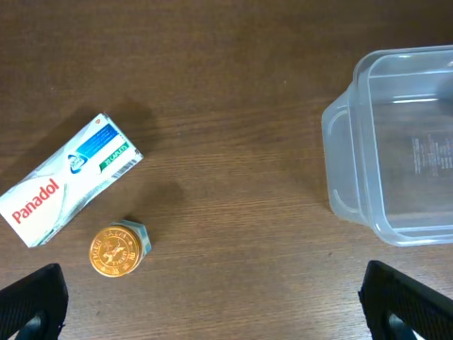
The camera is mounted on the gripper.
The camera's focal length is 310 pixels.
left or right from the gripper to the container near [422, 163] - Right.
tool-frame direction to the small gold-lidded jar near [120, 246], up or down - Down.
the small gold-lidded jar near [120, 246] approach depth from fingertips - 11 centimetres.
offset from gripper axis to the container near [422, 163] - Right 21 centimetres; down 6 centimetres.
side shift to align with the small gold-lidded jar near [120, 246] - Left 7 centimetres.
